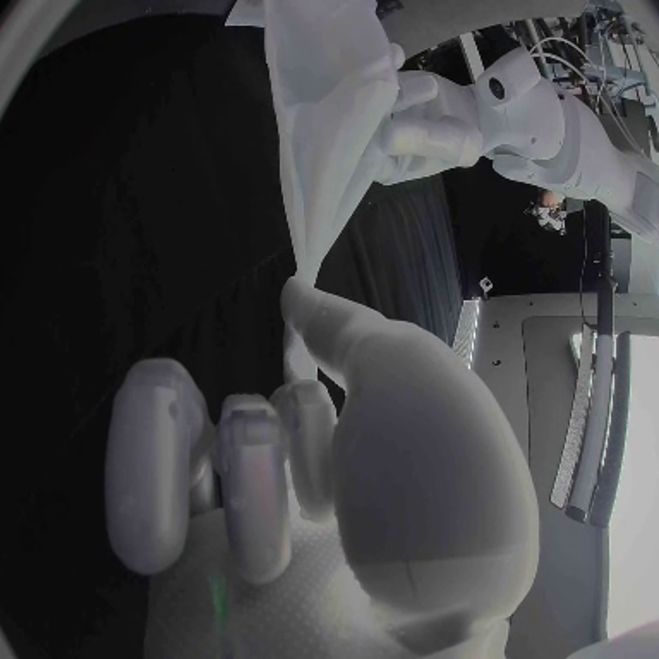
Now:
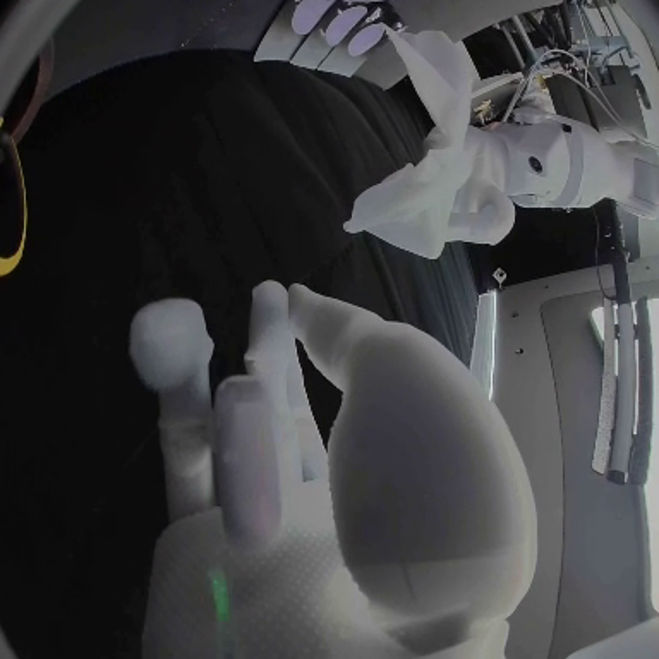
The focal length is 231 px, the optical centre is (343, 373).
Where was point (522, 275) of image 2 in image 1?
[508, 288]
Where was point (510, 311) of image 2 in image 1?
[492, 321]
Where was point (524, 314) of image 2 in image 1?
[505, 327]
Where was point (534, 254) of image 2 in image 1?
[523, 271]
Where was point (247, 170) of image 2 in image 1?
[226, 140]
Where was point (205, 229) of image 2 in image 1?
[173, 197]
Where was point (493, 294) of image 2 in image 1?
[477, 302]
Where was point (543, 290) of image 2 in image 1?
[527, 307]
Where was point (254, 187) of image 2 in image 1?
[231, 159]
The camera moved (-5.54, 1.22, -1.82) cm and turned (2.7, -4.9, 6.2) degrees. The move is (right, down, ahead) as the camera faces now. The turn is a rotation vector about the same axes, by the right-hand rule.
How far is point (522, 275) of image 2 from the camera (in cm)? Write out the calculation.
Same point in image 1: (508, 288)
Lens distortion: too large to triangulate
Depth ~ 229.3 cm
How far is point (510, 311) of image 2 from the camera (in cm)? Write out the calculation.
Same point in image 1: (492, 321)
Lens distortion: too large to triangulate
Depth ~ 221.0 cm
